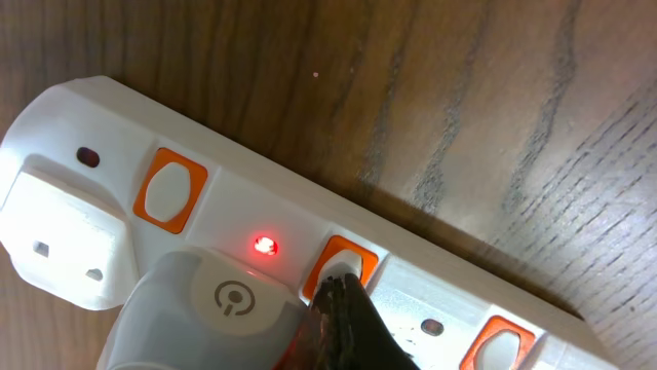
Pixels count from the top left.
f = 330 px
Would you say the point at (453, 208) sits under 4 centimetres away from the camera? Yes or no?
No
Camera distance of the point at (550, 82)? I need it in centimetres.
8.6
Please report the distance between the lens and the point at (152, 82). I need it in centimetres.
10.4
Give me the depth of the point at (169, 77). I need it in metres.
0.102
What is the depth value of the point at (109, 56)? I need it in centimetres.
10.2
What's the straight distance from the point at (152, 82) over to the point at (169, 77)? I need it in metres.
0.007
